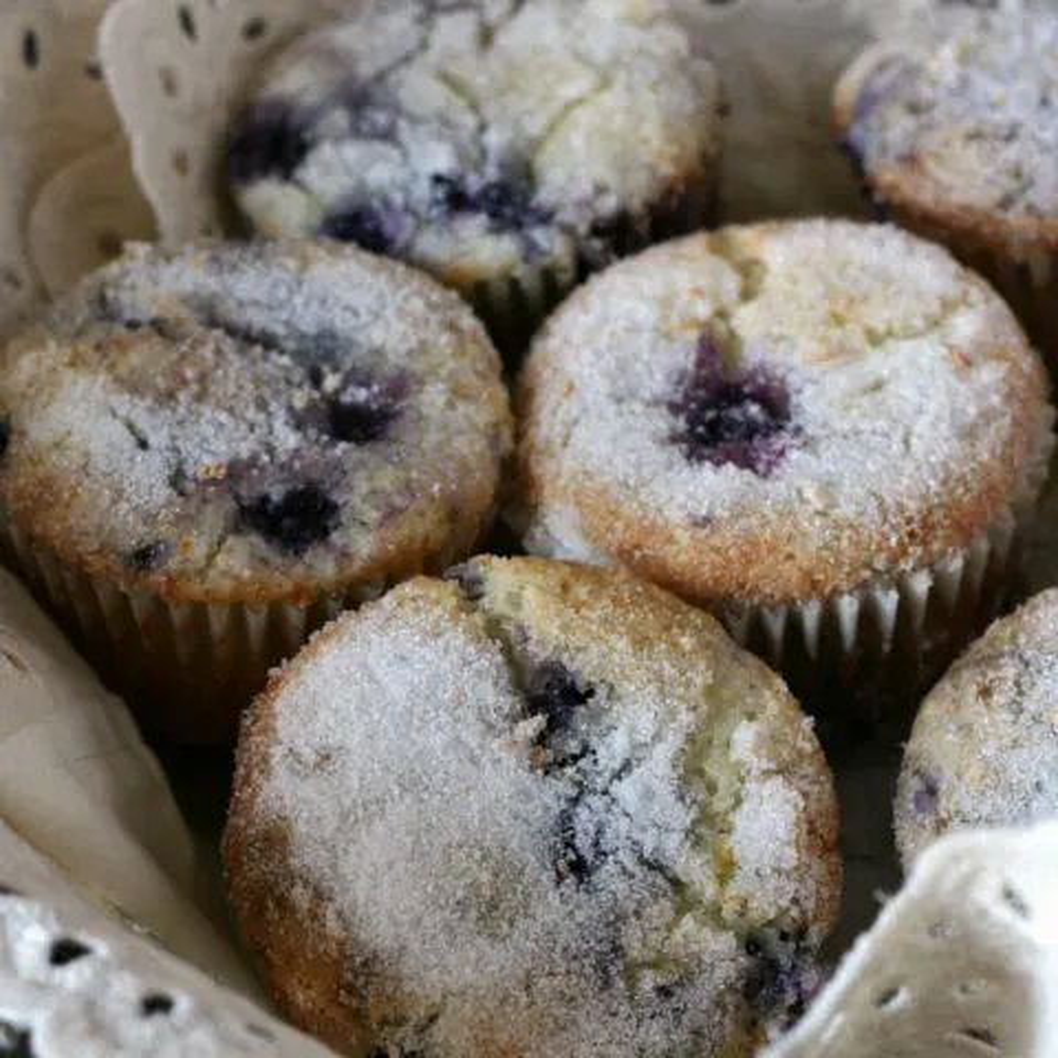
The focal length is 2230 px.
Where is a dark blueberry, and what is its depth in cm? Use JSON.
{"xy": [732, 415], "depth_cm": 29.8}
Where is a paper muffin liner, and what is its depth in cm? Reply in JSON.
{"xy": [882, 618], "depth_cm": 28.9}
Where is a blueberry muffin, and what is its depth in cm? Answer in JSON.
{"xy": [787, 433], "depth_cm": 29.4}
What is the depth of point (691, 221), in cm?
34.4
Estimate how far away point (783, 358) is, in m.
0.303
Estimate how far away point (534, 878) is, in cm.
25.4
